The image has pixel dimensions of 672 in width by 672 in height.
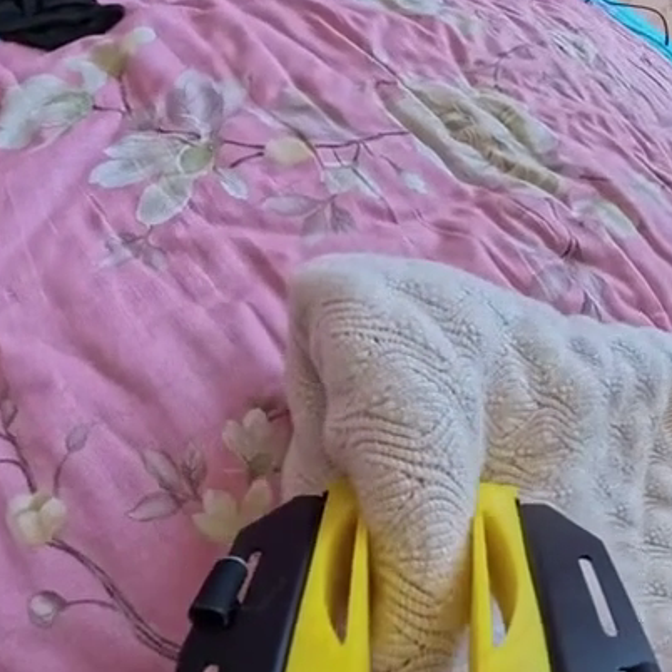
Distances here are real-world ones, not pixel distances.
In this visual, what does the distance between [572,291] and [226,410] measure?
22.0 centimetres

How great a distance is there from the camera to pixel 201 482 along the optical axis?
177mm

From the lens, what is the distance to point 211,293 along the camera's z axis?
23.2 cm

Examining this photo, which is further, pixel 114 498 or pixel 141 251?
pixel 141 251

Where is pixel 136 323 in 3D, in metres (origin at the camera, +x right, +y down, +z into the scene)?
(-0.092, -0.009, 0.214)

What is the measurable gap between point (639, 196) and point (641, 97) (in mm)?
281

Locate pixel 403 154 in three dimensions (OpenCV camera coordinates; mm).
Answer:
(42, -128, 324)

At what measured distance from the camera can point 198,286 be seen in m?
0.23

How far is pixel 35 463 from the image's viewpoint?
0.551 ft

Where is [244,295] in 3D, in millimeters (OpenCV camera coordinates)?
(-45, -21, 235)

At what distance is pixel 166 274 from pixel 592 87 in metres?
0.50

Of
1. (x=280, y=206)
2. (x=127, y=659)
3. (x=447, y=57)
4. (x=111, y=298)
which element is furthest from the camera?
(x=447, y=57)

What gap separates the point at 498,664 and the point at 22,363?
217 millimetres

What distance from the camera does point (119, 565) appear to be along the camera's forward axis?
0.15 meters

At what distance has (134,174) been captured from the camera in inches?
10.61

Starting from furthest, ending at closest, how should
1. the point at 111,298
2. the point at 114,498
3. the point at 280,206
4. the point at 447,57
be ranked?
the point at 447,57 → the point at 280,206 → the point at 111,298 → the point at 114,498

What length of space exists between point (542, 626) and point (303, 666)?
0.04m

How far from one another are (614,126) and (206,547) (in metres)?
0.52

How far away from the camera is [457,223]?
0.30m

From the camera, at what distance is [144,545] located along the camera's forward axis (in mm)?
158

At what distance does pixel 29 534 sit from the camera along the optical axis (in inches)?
5.99

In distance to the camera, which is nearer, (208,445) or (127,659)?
(127,659)

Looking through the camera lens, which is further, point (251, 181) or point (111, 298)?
point (251, 181)
